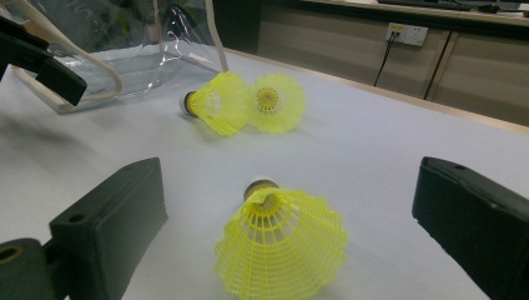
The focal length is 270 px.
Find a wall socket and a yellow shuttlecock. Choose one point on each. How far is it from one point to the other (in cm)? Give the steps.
Wall socket: pixel (412, 34), depth ≈ 122.0 cm
Yellow shuttlecock: pixel (215, 103), depth ≈ 29.4 cm
Gap in the image plane ≈ 86.5 cm
Depth gap = 122.0 − 29.4 = 92.6 cm
Straight-line distance = √(gap in the image plane² + depth gap²) = √(86.5² + 92.6²) = 126.7 cm
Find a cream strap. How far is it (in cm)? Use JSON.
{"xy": [34, 15], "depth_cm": 22.6}
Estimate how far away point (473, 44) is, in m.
1.114
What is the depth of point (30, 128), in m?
0.273
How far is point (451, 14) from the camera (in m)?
1.096
